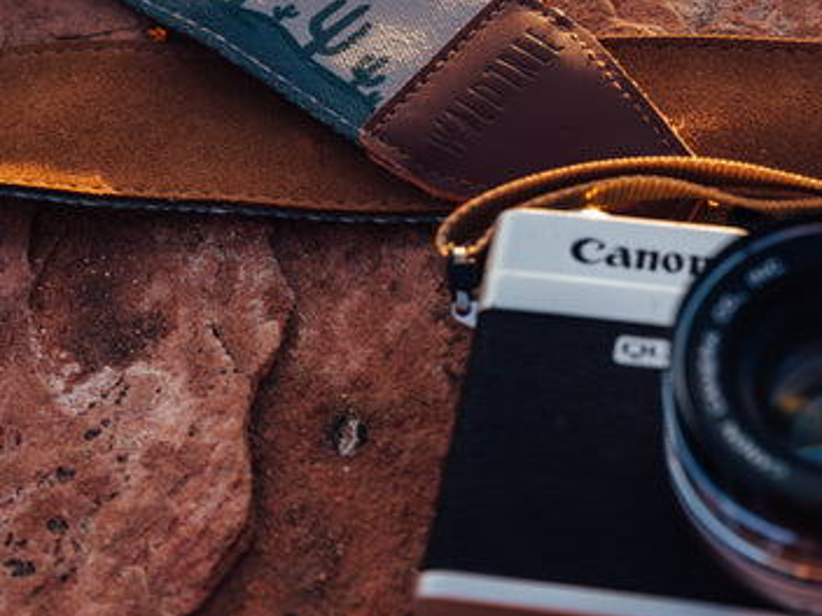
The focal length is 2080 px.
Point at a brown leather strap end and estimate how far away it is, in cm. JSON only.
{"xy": [514, 106], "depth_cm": 42.7}
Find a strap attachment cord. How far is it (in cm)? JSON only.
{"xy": [659, 197], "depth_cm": 39.0}
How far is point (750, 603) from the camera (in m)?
0.331
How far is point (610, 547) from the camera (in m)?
0.339
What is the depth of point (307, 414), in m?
0.402
